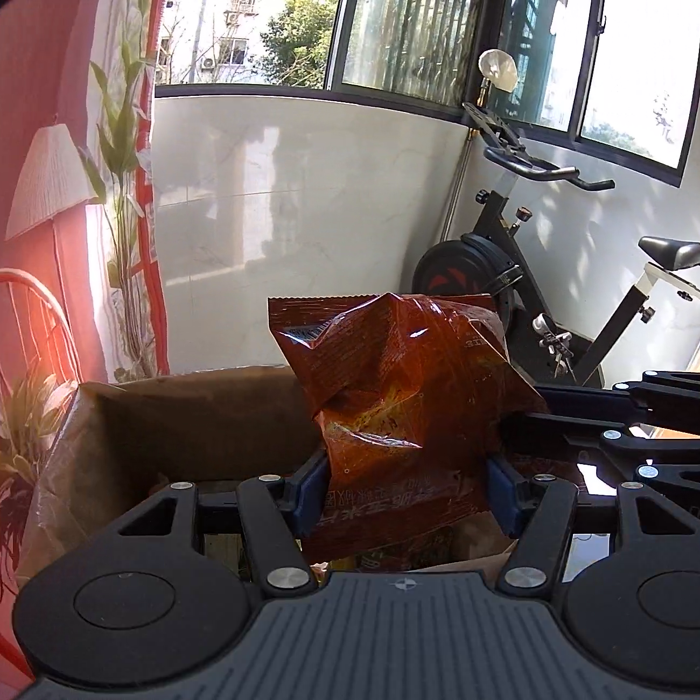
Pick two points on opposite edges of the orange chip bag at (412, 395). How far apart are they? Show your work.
True size ≈ 9.7 cm
Edge pixels: (397, 294), (432, 529)
Size in the image = √((432 − 397)² + (529 − 294)²) = 238 px
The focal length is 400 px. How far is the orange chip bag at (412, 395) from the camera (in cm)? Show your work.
Depth = focal length × true size / size in the image = 400 × 9.7 / 238 = 16.3 cm
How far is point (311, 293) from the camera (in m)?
1.44
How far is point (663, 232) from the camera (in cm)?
112.2
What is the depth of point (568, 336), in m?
1.07
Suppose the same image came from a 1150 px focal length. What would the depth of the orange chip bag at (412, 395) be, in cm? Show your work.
Depth = focal length × true size / size in the image = 1150 × 9.7 / 238 = 46.9 cm
